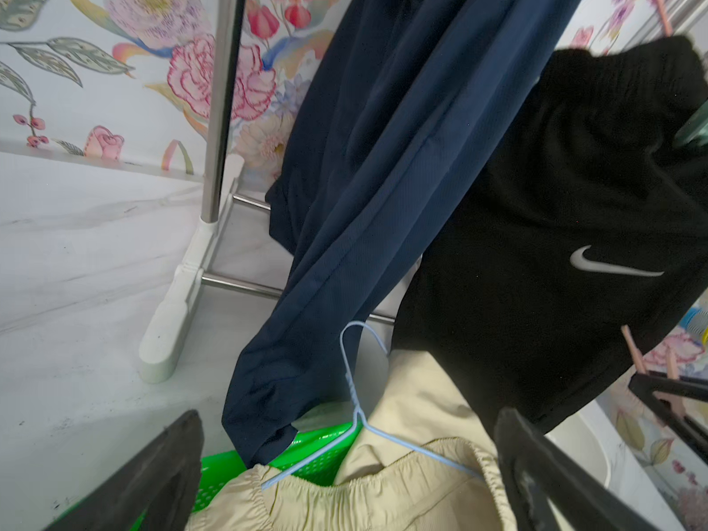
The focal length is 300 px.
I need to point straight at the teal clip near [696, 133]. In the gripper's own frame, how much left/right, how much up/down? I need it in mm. Right 253 mm; up 66 mm
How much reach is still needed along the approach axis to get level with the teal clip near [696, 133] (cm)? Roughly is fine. 17 cm
